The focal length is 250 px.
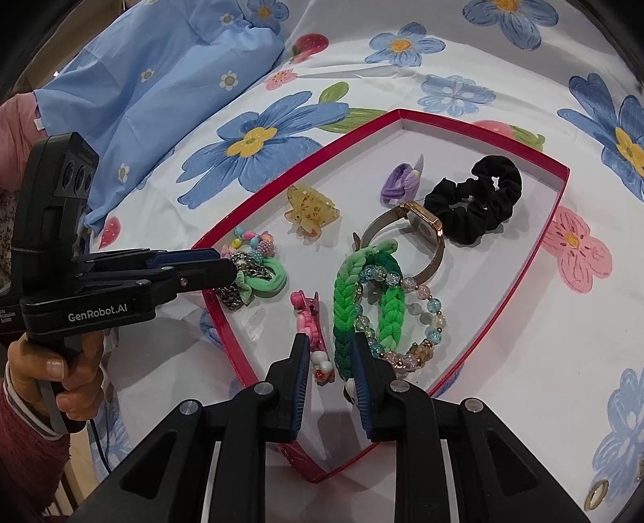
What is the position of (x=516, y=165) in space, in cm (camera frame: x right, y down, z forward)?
(18.5, -9.6, 17.2)

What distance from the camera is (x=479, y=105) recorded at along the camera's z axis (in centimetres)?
23.4

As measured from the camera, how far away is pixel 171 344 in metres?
0.162

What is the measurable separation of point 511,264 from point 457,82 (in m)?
0.302

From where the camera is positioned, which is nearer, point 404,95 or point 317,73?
point 404,95

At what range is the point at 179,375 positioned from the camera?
14.6cm

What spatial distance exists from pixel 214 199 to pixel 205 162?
0.140 meters

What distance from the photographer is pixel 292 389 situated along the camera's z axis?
0.077 metres

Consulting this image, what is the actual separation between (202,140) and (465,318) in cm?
50.8

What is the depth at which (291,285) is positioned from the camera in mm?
179

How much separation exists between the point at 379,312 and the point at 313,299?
4.6 cm

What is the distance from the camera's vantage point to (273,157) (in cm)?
28.7

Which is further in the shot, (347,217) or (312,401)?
(347,217)

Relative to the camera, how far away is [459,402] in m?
0.098

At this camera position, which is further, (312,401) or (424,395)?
(312,401)

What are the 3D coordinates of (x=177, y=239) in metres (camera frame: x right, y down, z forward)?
(-0.167, -0.028, 0.253)

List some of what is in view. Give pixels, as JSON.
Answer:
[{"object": "pink charm clip", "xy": [312, 331]}, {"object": "green braided band", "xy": [345, 298]}]

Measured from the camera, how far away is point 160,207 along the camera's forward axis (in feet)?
1.029
